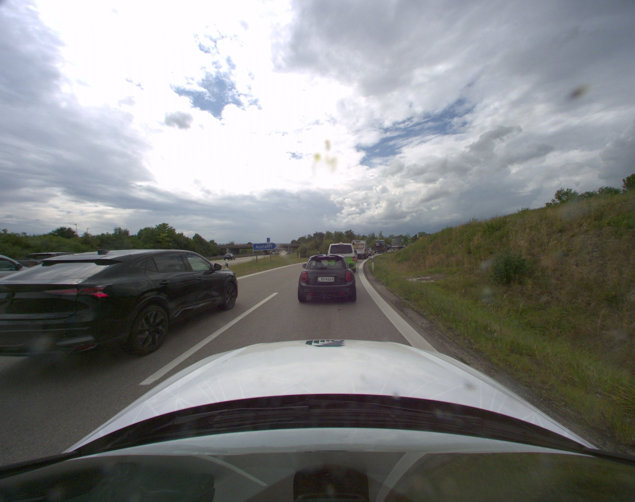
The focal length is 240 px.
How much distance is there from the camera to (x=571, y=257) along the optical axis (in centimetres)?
730

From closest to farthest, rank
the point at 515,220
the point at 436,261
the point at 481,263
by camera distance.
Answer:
the point at 481,263 → the point at 515,220 → the point at 436,261

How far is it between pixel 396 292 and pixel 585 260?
16.9 feet

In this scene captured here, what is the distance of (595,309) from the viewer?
5.22 m

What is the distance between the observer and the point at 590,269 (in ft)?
20.9

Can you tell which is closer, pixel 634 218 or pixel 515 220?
pixel 634 218

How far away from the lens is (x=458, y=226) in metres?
19.8

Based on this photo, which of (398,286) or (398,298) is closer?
(398,298)

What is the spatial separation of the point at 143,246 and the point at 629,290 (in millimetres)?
81458

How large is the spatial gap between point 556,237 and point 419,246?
16.4 metres

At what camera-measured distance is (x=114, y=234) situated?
5779 centimetres

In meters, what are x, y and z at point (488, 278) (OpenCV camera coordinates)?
(6.21, 1.04, 8.86)

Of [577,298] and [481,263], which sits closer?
[577,298]

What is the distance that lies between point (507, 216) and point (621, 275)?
887 centimetres

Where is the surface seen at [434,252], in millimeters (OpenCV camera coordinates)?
(8250, 216, 17408)

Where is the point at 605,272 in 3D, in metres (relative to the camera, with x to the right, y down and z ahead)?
(6.85, 0.55, 5.74)

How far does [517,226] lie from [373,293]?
867 centimetres

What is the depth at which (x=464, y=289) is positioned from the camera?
28.3 feet

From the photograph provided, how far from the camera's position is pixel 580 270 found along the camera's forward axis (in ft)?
21.3

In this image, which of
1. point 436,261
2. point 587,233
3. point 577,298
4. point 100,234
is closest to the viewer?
point 577,298

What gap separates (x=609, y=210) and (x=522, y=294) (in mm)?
4279

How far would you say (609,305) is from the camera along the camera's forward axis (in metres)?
5.12

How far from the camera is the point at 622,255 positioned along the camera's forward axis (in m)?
6.05
